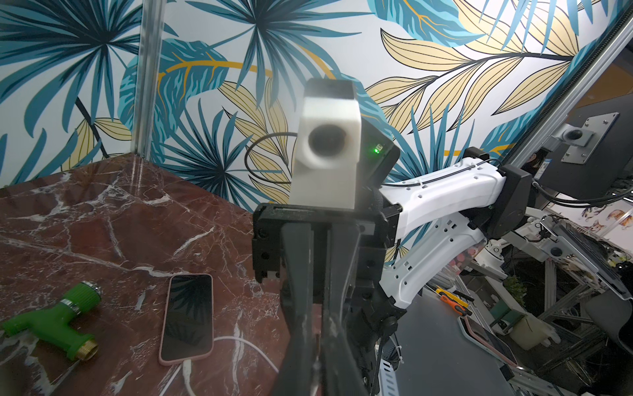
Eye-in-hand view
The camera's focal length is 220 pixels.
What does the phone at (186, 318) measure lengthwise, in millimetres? 145 mm.
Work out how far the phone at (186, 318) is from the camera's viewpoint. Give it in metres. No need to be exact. 0.38 m.
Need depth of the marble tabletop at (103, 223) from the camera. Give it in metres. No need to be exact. 0.45 m.
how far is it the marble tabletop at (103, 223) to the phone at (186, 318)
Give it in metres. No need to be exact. 0.27 m.
